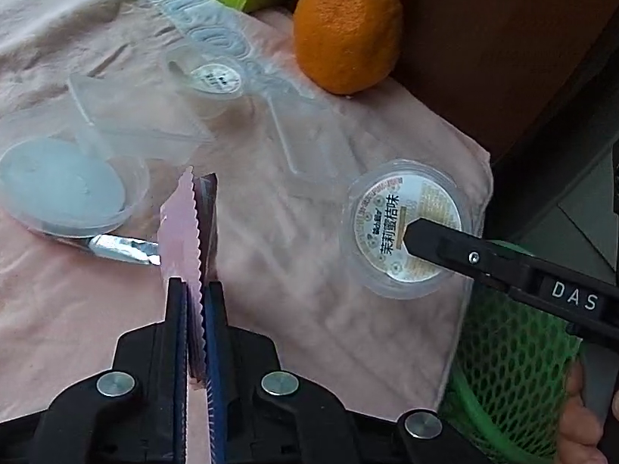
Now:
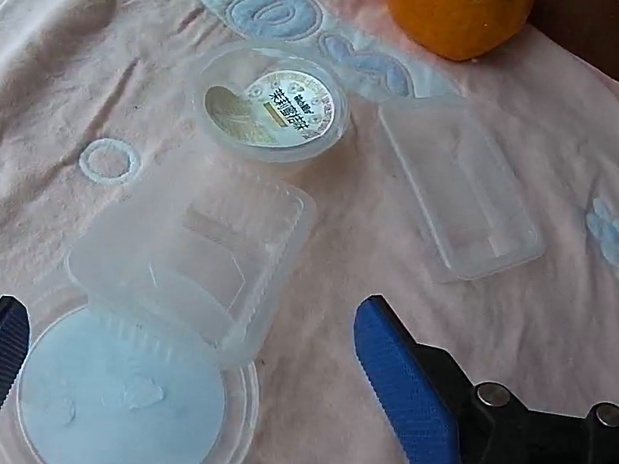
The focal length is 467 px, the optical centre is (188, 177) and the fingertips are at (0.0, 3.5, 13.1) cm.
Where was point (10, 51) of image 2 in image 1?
[48, 17]
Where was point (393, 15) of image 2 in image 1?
[297, 58]
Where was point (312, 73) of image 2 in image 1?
[233, 68]
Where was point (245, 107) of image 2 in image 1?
[189, 77]
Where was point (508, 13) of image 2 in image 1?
[372, 63]
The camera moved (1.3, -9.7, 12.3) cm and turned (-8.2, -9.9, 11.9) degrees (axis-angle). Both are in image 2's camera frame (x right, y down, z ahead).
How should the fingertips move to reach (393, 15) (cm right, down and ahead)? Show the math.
Same point in image 1: (297, 58)
Lens distortion: too large to triangulate
Estimated depth ≈ 26.2 cm
Right of the camera ≈ 12.9 cm
Down from the camera ≈ -10.2 cm
Offset = (right, down, depth) − fingertips = (12.9, -10.2, 26.2) − (0.0, 3.5, 13.1) = (12.9, -13.7, 13.1) cm
Would the fingertips close on that exact spot? no
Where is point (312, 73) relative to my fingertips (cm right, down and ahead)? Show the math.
Same point in image 1: (233, 68)
Lens distortion: small
Corrected for the turn = (233, 68) rotated by (8.2, 9.9, -11.9) degrees = (287, -26)
Shift in y = -26 − 73 = -99 px
Pixels from centre = -26 − 177 = -203 px
Depth = (focal length × move down − pixels from centre × move ahead) / shift = (467 × (-9.7) − (-203) × 12.3) / (-99) = (-4529.9 − (-2496.9)) / (-99) = -2033 / (-99) = 20.5 cm
Right of the camera ≈ 5.7 cm
Down from the camera ≈ -4.8 cm
Offset = (right, down, depth) − fingertips = (5.7, -4.8, 20.5) − (0.0, 3.5, 13.1) = (5.7, -8.3, 7.4) cm
Would the fingertips close on that exact spot? no
